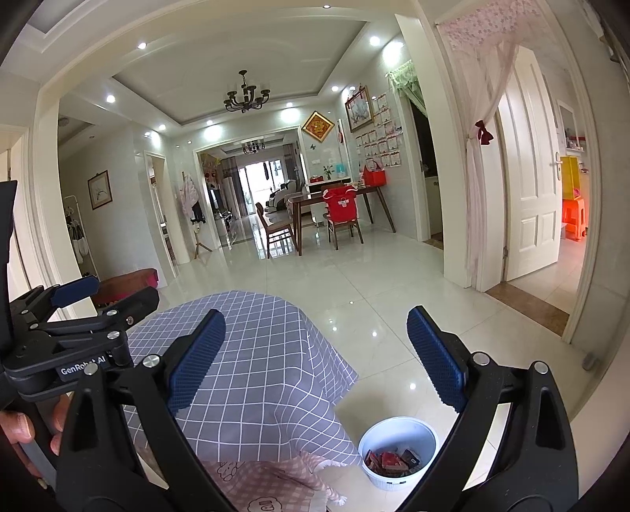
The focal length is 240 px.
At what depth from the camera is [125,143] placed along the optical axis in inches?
99.18

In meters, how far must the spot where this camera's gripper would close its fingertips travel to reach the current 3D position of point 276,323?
0.45

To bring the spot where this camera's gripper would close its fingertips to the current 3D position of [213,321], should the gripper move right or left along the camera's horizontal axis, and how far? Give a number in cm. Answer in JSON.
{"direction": "left", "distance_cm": 5.1}

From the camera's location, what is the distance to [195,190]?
167.27 inches

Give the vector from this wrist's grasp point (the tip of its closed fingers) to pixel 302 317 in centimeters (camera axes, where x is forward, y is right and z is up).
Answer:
(45.4, -3.4, -14.6)

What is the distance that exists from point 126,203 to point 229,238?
253.6 centimetres

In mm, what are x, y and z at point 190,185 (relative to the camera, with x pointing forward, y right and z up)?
(4171, -2415, 1117)

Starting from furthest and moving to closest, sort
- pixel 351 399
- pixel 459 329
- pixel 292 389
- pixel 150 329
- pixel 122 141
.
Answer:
pixel 122 141 → pixel 459 329 → pixel 351 399 → pixel 150 329 → pixel 292 389

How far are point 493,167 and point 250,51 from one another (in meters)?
2.85

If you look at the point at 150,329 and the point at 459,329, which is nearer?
the point at 150,329

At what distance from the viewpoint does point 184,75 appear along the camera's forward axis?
220.6 cm

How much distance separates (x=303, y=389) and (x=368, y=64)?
12.393 ft

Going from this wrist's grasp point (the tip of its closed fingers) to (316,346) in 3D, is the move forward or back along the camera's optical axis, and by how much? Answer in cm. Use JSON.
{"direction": "forward", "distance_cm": 42.5}

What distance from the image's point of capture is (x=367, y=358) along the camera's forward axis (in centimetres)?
125.7

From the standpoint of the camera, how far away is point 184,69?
2057 millimetres

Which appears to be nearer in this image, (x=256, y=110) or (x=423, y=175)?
(x=423, y=175)

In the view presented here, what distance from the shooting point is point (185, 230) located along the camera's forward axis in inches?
167.42

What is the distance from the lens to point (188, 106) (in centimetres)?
315.6

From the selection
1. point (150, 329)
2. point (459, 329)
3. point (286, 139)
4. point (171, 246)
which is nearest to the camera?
point (150, 329)

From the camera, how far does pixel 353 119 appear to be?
150.82 inches

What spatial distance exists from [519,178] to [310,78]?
3475mm

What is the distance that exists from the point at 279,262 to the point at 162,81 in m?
2.96

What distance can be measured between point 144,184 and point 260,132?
2548 mm

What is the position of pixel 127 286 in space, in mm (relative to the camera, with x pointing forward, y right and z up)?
(2632, -2647, -611)

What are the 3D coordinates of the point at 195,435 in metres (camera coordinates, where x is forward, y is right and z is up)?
(0.249, -0.184, -0.294)

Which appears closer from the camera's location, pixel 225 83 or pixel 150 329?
pixel 150 329

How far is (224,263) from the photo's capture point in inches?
143.50
